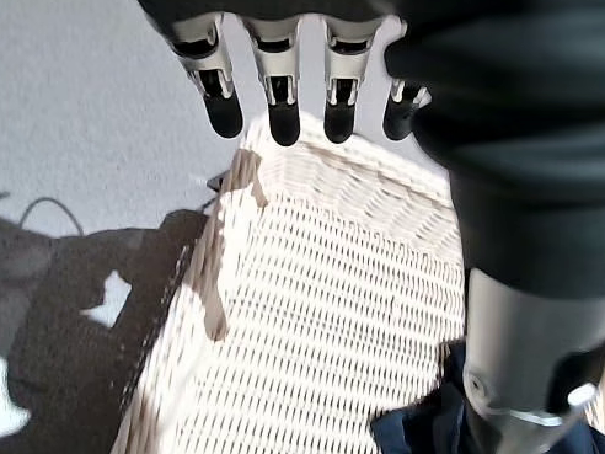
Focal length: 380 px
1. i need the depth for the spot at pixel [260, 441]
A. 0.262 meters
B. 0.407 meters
A
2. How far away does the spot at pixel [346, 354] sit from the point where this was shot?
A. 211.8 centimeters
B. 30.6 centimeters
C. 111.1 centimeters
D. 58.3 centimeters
B
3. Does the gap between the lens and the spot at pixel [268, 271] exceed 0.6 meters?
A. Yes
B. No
B
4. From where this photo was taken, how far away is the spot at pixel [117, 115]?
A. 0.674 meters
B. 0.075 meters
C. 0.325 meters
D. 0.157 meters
C
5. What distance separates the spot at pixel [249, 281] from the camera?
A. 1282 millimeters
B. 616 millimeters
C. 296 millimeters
C
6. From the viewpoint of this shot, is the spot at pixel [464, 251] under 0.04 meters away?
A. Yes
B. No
B
